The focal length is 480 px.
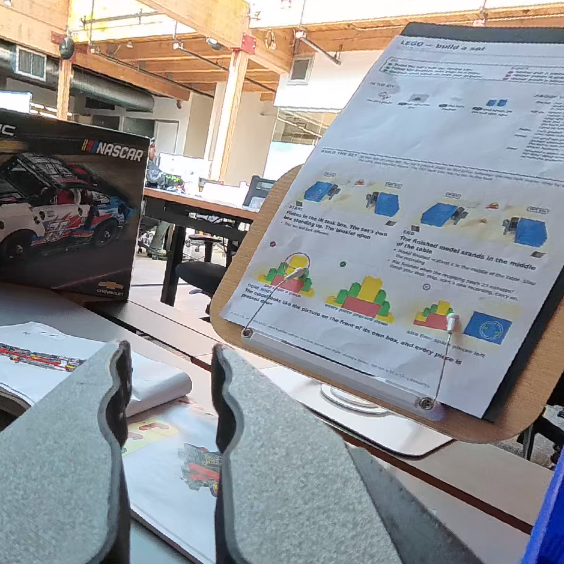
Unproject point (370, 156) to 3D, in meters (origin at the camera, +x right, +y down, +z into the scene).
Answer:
(0.087, -0.129, 0.621)

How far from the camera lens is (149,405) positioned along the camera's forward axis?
0.432m

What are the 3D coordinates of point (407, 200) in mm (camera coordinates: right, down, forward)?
(120, -74, 575)

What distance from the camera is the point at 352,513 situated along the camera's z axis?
0.078 meters

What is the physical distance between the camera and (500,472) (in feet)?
1.729

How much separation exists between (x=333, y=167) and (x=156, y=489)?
1.408 ft

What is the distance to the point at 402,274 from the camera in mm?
533

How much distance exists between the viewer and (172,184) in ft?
16.759

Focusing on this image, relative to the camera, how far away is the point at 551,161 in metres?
0.558

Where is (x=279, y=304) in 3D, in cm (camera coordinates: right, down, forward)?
(-0.7, 2.9, 55.4)

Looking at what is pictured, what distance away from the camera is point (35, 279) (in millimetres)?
784

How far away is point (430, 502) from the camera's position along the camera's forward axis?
42.4 centimetres

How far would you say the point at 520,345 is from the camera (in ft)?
1.550
